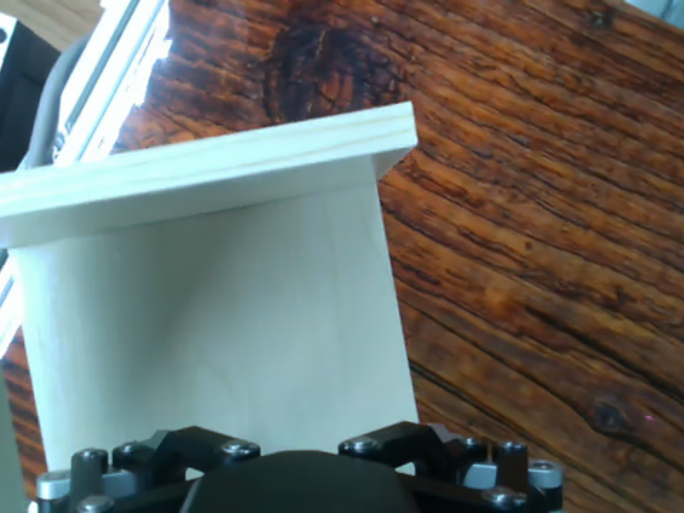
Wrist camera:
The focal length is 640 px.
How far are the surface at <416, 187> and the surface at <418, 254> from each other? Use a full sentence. The surface at <416, 187> and the surface at <418, 254> are 5.7 cm apart.
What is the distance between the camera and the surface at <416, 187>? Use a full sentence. The photo places the surface at <416, 187> at a depth of 55.1 cm.
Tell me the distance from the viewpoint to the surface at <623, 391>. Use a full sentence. The distance from the camera to the surface at <623, 391> comes out to 56.1 cm.
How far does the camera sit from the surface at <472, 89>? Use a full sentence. The surface at <472, 89> is at a depth of 55.0 cm.
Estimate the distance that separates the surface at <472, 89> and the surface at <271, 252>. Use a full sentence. Measured in 3D, the distance from the surface at <472, 89> to the surface at <271, 252> is 33.0 cm.
